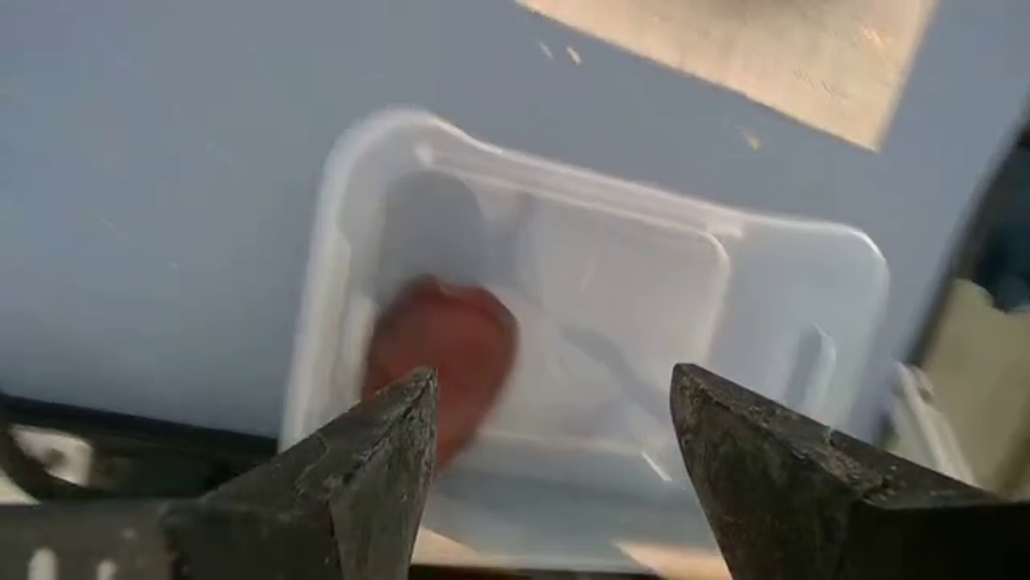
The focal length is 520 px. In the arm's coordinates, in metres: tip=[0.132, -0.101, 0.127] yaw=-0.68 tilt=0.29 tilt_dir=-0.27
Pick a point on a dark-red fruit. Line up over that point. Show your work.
Dark-red fruit: pixel (443, 355)
Going straight down, the gripper lands at: (483, 293)
Offset right in the image ≈ -0.017 m
Offset up in the image ≈ -0.019 m
Image right, in the arm's axes = (cos(yaw), sin(yaw)) = (cos(-0.68), sin(-0.68)) = (0.778, -0.629)
Image up, in the arm's axes = (-sin(yaw), cos(yaw)) = (0.629, 0.778)
Move = offset right · image right + offset up · image up = -0.017 · (0.778, -0.629) + (-0.019) · (0.629, 0.778) = (-0.025, -0.004) m
Goal = tip + move = (0.132, -0.101) + (-0.025, -0.004) = (0.107, -0.105) m
Distance to move = √((-0.025)² + (-0.004)²) = 0.025 m
Already lined up (within 0.02 m)? 0.025 ≥ 0.02, so no
